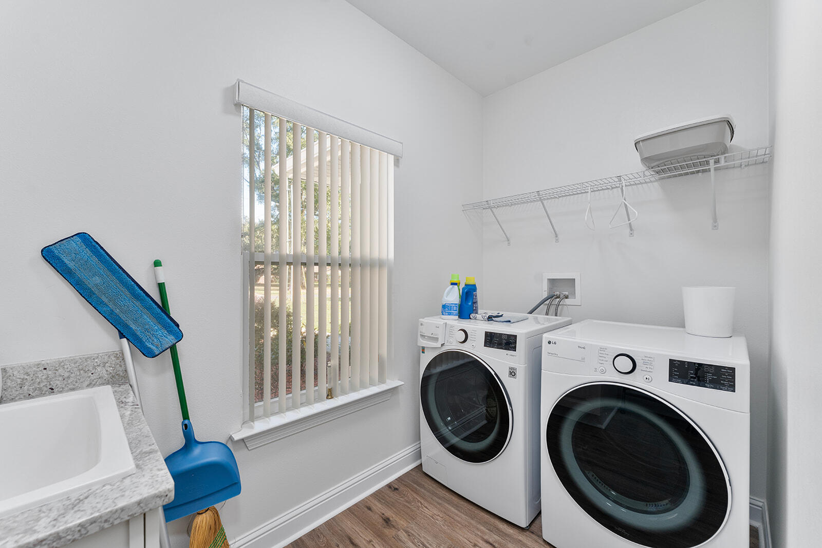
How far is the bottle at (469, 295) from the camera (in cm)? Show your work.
Opposite edges: (470, 276), (468, 319)
True size: about 28.3 cm
Apparent size = sqrt((470 - 468)^2 + (319 - 276)^2) = 43 px
Focal length: about 320 px
Distance = focal length * true size / apparent size = 320 * 28.3 / 43 = 210.6 cm
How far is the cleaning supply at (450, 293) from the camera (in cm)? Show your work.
Opposite edges: (453, 274), (449, 319)
True size: about 29.4 cm
Apparent size = sqrt((453 - 449)^2 + (319 - 274)^2) = 45 px
Distance = focal length * true size / apparent size = 320 * 29.4 / 45 = 209.1 cm
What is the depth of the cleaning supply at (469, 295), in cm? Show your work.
Opposite edges: (470, 276), (467, 319)
True size: about 28.4 cm
Apparent size = sqrt((470 - 467)^2 + (319 - 276)^2) = 43 px
Distance = focal length * true size / apparent size = 320 * 28.4 / 43 = 211.3 cm
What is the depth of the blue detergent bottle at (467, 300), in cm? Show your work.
Opposite edges: (468, 276), (468, 318)
True size: about 28.0 cm
Apparent size = 318 - 276 = 42 px
Distance = focal length * true size / apparent size = 320 * 28.0 / 42 = 213.3 cm
